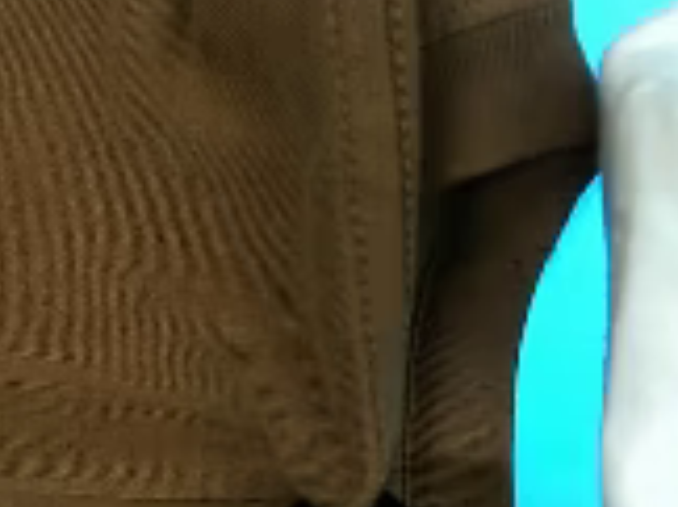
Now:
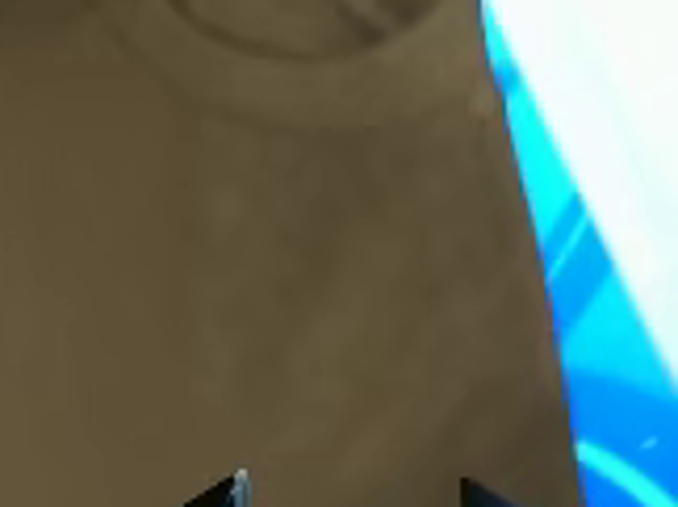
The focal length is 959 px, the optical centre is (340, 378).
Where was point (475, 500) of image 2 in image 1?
on the gripper
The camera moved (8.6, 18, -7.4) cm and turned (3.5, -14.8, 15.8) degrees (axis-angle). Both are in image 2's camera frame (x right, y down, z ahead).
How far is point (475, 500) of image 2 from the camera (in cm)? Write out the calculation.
Match in image 1: it moves with the camera, so can't triangulate
Depth by eye ≈ 18.4 cm
